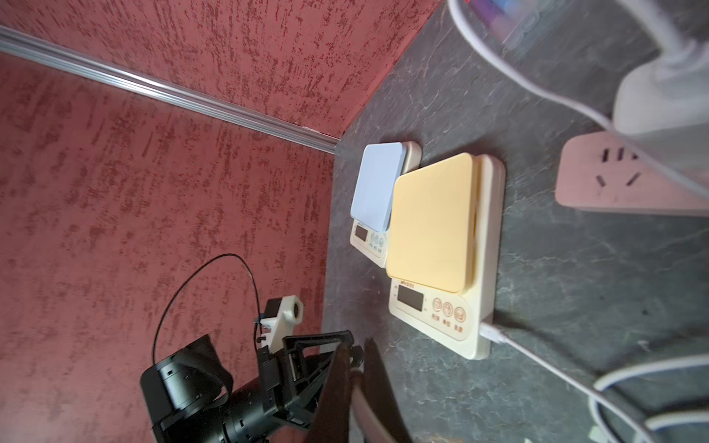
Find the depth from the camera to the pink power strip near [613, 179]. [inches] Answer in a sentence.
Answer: Looking through the camera, the pink power strip near [613, 179] is about 5.6 in away.
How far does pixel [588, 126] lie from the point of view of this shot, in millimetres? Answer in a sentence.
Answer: Seen from the camera, pixel [588, 126] lies at a depth of 181 mm.
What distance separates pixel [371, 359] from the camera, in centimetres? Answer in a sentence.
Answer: The distance from the camera to pixel [371, 359] is 8.5 cm.
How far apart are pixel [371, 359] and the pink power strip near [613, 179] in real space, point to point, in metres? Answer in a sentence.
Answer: Pixel [371, 359] and the pink power strip near [613, 179] are 0.168 m apart.
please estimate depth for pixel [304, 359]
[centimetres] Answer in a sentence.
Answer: The estimated depth of pixel [304, 359] from the camera is 27.7 cm.
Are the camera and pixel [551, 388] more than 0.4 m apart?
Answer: nope
